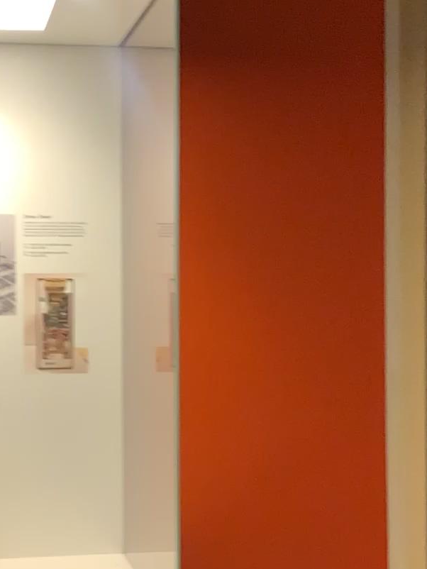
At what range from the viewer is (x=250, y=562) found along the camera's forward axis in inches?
98.1

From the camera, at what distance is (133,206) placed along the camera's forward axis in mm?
1833

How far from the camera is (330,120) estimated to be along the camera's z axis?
256 centimetres

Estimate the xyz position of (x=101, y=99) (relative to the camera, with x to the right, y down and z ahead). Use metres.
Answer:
(-0.18, -0.30, 1.84)

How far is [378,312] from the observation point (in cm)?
257

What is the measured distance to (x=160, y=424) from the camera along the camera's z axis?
7.73 feet

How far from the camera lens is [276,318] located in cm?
252

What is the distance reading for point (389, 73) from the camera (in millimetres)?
2584

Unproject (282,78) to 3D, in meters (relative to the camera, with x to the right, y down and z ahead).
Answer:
(0.15, -0.45, 2.53)

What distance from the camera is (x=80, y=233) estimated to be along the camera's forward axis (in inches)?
72.0

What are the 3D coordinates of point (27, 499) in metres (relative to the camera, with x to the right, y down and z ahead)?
(-0.30, 0.34, 1.80)

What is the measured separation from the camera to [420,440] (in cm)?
248
